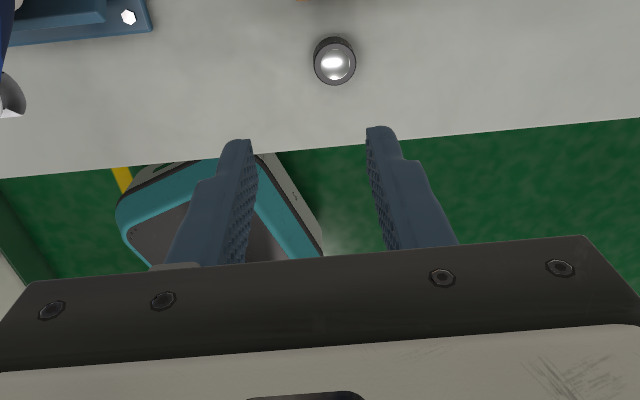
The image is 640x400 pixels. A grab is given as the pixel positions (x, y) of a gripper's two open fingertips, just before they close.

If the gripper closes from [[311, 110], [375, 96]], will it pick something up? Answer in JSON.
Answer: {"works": false, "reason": "misses"}

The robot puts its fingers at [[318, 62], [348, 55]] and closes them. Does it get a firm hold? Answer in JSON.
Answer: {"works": false, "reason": "too_narrow"}

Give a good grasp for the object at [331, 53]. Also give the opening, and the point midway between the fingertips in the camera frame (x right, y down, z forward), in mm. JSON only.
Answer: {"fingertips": [[299, 67], [368, 50]], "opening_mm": 53, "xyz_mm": [10, -108, 305]}

